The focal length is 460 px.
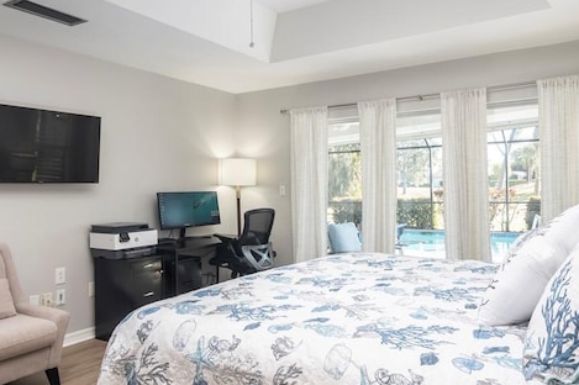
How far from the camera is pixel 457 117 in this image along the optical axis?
421cm

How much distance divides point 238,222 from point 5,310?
2.91 metres

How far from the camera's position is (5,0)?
2.79m

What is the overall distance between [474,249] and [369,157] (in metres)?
1.33

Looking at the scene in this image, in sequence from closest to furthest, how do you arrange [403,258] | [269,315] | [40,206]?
1. [269,315]
2. [403,258]
3. [40,206]

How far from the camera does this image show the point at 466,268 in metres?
2.67

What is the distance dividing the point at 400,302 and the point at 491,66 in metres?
2.99

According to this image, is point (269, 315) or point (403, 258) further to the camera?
point (403, 258)

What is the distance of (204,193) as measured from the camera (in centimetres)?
495

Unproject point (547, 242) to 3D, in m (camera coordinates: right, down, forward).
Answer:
(0.91, 0.18, 1.63)

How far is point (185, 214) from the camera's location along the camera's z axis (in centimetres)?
470

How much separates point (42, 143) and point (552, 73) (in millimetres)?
4156

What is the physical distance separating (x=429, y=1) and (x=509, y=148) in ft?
5.09

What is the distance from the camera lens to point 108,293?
3.88 m

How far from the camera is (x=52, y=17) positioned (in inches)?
121

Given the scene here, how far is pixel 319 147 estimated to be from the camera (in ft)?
16.4

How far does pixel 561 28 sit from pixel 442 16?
924mm

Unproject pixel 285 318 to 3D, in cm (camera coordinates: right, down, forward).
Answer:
(-1, 47, 169)

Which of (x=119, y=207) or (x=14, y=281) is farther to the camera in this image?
(x=119, y=207)

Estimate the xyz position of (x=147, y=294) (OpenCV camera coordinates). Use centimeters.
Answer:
(-121, 87, 393)

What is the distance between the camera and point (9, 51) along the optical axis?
135 inches

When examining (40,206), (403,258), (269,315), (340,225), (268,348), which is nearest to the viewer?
(268,348)

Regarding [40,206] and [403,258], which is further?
[40,206]
